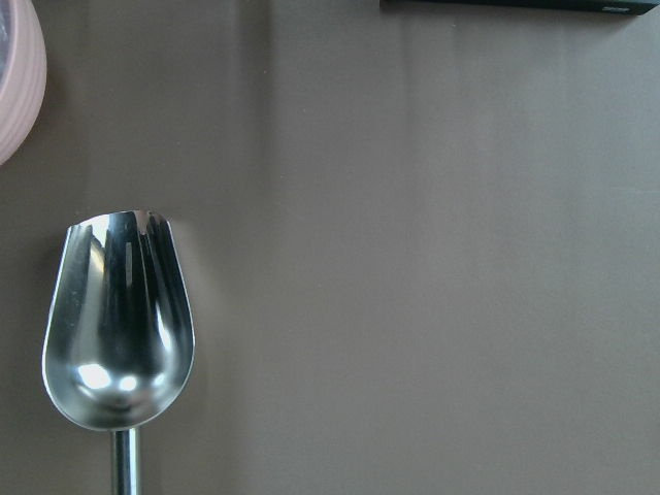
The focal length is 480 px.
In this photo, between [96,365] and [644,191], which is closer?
[96,365]

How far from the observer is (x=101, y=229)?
329 millimetres

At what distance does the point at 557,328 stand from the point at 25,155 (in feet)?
1.345

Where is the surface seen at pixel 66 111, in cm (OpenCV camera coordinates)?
(-19.2, -9.7, 34.5)

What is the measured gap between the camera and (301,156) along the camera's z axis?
352 millimetres

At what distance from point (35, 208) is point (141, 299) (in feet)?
0.347

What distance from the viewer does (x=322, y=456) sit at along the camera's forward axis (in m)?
0.344

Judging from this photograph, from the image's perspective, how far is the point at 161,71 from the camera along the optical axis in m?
0.350

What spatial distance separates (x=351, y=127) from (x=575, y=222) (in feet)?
0.604

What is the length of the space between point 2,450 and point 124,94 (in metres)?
0.265

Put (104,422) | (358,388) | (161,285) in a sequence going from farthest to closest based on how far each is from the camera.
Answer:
(358,388)
(161,285)
(104,422)

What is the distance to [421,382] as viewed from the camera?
35.0cm

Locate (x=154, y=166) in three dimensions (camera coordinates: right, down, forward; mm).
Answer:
(-129, -58, 347)

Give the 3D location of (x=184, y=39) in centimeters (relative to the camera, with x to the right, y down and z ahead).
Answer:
(-10.9, -15.2, 35.2)

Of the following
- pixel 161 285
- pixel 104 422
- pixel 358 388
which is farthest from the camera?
pixel 358 388

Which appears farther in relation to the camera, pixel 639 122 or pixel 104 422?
pixel 639 122

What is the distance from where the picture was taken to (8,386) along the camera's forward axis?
33.3 centimetres

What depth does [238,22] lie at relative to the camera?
0.354 meters

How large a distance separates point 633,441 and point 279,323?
27.9 cm

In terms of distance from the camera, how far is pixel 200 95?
1.150ft

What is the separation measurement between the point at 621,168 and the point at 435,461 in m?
0.261

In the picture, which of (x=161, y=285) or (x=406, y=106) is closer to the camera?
(x=161, y=285)

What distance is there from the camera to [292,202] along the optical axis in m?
0.351
